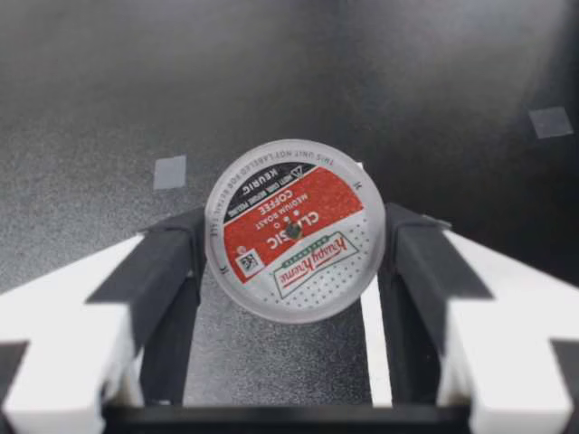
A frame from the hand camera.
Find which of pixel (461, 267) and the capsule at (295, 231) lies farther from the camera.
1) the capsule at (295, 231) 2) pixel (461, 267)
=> 1
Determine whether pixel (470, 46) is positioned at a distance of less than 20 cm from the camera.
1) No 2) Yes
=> 1
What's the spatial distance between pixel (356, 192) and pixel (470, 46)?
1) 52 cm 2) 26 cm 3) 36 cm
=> 2
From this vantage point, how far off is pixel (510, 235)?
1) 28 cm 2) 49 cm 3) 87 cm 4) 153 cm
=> 1
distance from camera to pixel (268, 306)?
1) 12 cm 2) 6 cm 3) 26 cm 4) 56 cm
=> 1
